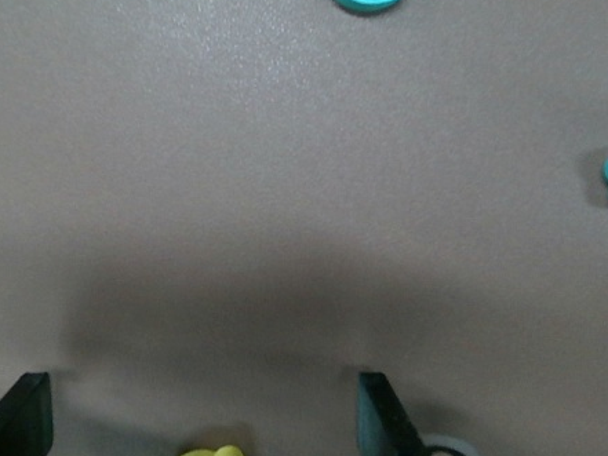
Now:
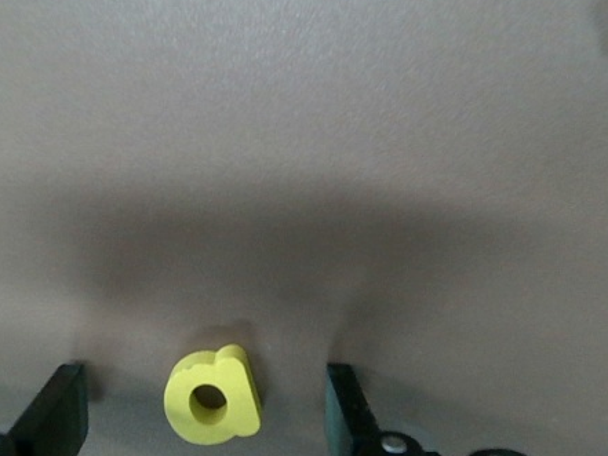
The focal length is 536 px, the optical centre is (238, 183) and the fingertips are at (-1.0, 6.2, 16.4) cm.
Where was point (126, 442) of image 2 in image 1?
out of view
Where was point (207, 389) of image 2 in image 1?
out of view
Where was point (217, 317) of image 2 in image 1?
[216, 415]
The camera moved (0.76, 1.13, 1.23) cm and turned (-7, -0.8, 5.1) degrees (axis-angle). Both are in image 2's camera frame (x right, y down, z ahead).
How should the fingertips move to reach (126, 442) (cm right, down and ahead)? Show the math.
Match in image 1: out of view, so can't triangulate
Depth: about 15.6 cm
Right of the camera = (x - centre x) * depth / focal length = (126 - 238) * 15.6 / 536 = -3.3 cm
Down from the camera = (y - centre y) * depth / focal length = (442 - 183) * 15.6 / 536 = 7.5 cm
From the fingertips = (right, down, depth) - fingertips = (-3.3, 7.5, 15.6) - (-1.0, 6.2, 16.4) = (-2.3, 1.3, -0.8) cm
Would closing now pinch that exact spot? maybe
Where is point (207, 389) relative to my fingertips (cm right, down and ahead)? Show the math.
Match in image 1: out of view, so can't triangulate
Depth: about 15.4 cm
Right of the camera = (x - centre x) * depth / focal length = (207 - 238) * 15.4 / 536 = -0.9 cm
Down from the camera = (y - centre y) * depth / focal length = (389 - 183) * 15.4 / 536 = 5.9 cm
From the fingertips = (right, down, depth) - fingertips = (-0.9, 5.9, 15.4) - (-1.0, 6.2, 16.4) = (0.1, -0.3, -1.0) cm
Would closing now pinch that exact spot? yes
